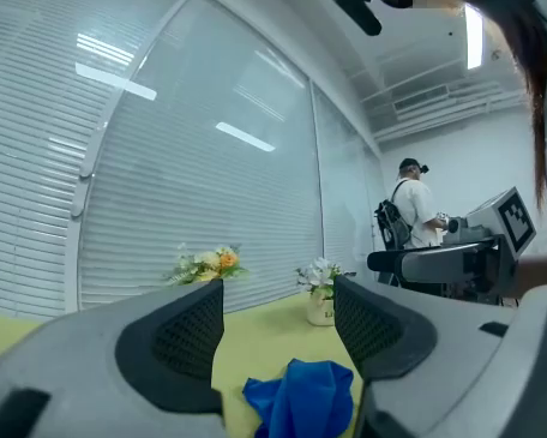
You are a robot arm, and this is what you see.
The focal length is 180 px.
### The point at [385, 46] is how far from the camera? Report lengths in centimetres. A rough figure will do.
146 cm

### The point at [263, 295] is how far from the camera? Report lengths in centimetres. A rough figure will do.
73 cm

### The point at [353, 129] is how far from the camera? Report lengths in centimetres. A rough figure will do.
192 cm

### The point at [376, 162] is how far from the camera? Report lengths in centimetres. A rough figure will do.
254 cm

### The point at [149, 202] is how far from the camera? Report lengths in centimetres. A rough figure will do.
46 cm

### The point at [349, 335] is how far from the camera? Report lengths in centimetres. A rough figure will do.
8 cm

